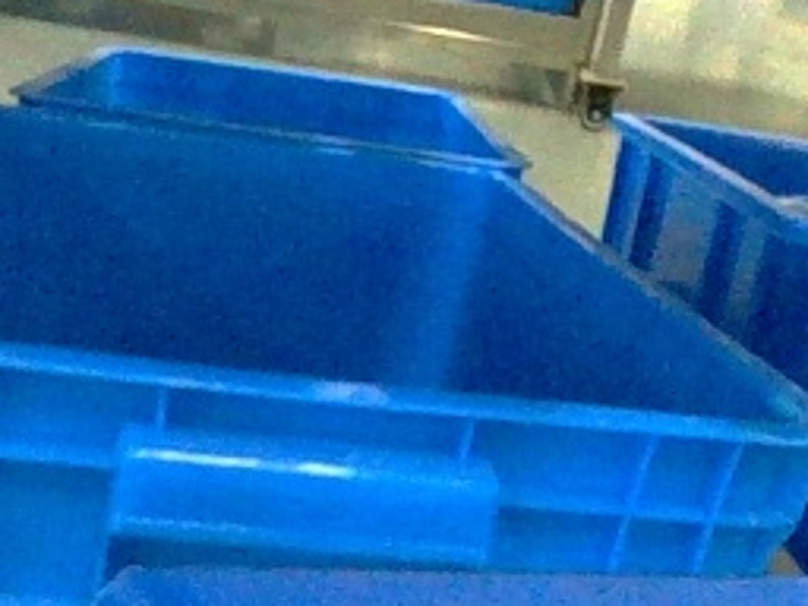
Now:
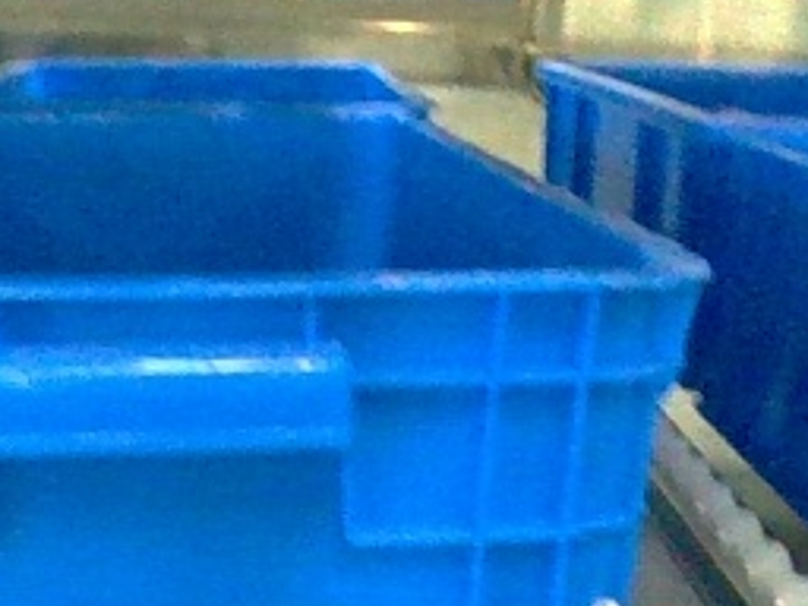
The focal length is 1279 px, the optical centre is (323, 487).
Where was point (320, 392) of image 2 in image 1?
[468, 512]
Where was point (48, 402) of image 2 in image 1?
[208, 491]
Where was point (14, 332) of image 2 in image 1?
[177, 416]
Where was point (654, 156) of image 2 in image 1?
[730, 238]
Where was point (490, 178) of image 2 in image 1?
[598, 268]
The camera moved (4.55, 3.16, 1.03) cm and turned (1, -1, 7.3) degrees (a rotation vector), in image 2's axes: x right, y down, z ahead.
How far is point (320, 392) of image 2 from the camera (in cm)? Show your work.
In image 1: (468, 512)
Lens distortion: small
With the camera's turn undone = (468, 512) rotated by (-1, 1, -7.3) degrees = (494, 514)
Disparity in x = 494 - 320 = 174 px
Pixels from centre = 494 - 323 = 171 px
Depth = (focal length × move right - pixels from centre × move ahead) / disparity = (1279 × 4.55 - 171 × 1.03) / 174 = (5819.45 - 176.13) / 174 = 5643.32 / 174 = 32.4 cm
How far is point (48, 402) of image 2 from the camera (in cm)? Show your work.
In image 1: (208, 491)
Lens distortion: small
With the camera's turn undone = (208, 491) rotated by (-1, 1, -7.3) degrees = (233, 526)
Disparity in x = 233 - 48 = 185 px
Pixels from centre = 233 - 323 = -90 px
Depth = (focal length × move right - pixels from centre × move ahead) / disparity = (1279 × 4.55 - (-90) × 1.03) / 185 = (5819.45 - (-92.7)) / 185 = 5912.15 / 185 = 32.0 cm
